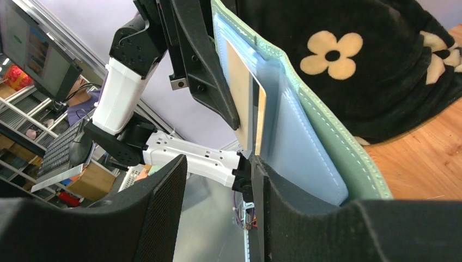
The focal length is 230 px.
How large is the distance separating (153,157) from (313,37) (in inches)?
14.89

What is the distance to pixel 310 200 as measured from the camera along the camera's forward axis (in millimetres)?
78

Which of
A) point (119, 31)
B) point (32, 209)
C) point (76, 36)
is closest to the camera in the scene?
point (32, 209)

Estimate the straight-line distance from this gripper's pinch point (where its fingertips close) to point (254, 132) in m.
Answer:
0.030

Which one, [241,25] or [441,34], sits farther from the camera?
[441,34]

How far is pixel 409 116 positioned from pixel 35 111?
465.1 centimetres

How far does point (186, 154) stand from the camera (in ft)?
1.562

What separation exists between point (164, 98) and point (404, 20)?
0.629 m

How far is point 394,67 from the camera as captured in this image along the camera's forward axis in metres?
0.428

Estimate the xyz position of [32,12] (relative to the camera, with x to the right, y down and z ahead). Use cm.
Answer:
(-49.1, -29.3, 58.2)

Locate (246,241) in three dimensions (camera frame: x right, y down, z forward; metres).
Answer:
(0.039, 0.250, 0.523)

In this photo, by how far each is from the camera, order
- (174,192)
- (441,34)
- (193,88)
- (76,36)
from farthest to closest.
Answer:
(76,36), (441,34), (193,88), (174,192)

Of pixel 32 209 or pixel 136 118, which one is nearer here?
pixel 32 209

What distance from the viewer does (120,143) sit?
1.487ft

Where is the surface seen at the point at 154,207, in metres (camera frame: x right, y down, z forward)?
(-0.027, 0.028, 0.085)

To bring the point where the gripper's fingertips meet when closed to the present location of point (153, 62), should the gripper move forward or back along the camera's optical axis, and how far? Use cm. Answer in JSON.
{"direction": "forward", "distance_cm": 16.5}

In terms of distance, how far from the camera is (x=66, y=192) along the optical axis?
4125 millimetres

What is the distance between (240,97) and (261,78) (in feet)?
0.124

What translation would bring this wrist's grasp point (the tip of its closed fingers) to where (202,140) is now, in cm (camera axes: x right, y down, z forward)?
(-8.9, 1.7, 69.2)

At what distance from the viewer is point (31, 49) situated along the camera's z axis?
1.867ft

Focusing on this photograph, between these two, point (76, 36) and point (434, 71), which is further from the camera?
point (76, 36)

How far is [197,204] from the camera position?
73.2cm

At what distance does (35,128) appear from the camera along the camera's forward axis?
3619 mm

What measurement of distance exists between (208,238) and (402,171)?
46.1 centimetres

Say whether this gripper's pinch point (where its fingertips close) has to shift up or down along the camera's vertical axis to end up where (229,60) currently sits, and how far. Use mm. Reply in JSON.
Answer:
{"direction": "up", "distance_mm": 64}

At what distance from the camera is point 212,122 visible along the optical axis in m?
0.800

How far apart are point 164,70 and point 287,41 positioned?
0.398 meters
